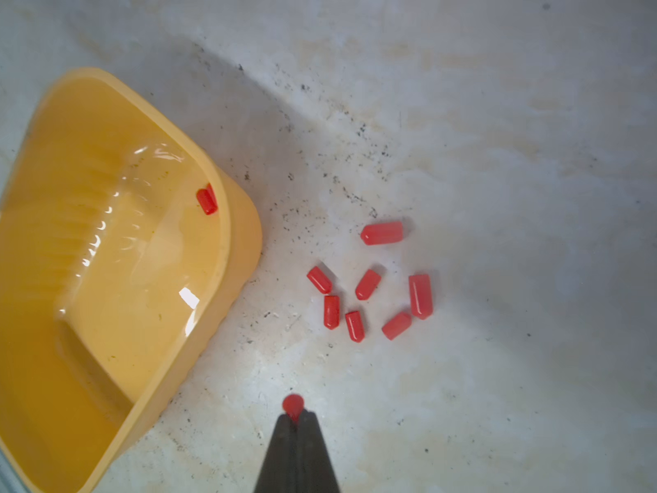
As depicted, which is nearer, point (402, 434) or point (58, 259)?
point (402, 434)

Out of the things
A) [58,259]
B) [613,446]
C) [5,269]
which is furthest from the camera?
[58,259]

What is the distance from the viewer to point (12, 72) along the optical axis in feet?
0.821

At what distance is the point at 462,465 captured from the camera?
0.171m

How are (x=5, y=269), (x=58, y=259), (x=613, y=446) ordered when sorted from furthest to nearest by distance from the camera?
(x=58, y=259), (x=5, y=269), (x=613, y=446)

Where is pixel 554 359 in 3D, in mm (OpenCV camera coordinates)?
(122, 58, 163)

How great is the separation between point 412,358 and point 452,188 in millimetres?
99

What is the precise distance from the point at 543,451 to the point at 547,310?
74 mm

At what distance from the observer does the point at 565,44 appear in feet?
0.537

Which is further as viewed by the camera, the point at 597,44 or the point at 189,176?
the point at 189,176

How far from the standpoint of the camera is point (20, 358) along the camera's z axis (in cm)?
19.4

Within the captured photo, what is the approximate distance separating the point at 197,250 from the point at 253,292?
0.054 m

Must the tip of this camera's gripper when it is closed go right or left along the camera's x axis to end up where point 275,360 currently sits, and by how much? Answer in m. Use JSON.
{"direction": "left", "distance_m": 0.029}

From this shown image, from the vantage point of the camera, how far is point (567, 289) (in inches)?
6.39

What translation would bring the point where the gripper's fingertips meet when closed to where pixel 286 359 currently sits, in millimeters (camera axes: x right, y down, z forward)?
(-21, 21, 100)

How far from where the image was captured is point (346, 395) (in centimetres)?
18.5

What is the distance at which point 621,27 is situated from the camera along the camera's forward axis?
0.159m

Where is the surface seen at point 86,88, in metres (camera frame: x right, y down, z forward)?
(-0.152, -0.093, 0.161)

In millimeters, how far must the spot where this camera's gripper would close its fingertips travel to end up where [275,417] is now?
123

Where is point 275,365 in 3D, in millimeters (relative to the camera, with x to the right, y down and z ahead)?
(-39, 81, 194)

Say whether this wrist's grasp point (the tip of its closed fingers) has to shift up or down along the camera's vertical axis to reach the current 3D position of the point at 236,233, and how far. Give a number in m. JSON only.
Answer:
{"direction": "up", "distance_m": 0.060}

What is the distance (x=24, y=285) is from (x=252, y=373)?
0.196 meters

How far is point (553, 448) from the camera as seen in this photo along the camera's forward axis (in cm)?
16.3

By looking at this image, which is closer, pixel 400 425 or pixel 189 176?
pixel 400 425

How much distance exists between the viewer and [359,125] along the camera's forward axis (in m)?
0.183

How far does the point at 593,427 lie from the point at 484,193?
0.422 ft

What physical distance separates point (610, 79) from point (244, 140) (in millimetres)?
205
